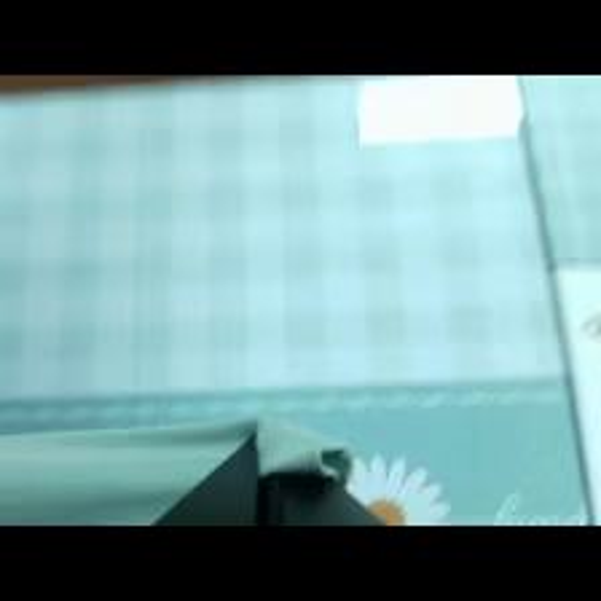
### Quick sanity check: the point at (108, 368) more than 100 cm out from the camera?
no

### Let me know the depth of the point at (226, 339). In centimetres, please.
63.4

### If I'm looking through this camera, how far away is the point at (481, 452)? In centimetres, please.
58.7

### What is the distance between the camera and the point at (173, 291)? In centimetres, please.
65.5

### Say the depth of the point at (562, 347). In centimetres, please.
60.9

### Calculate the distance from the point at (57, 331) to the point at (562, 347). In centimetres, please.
51.4

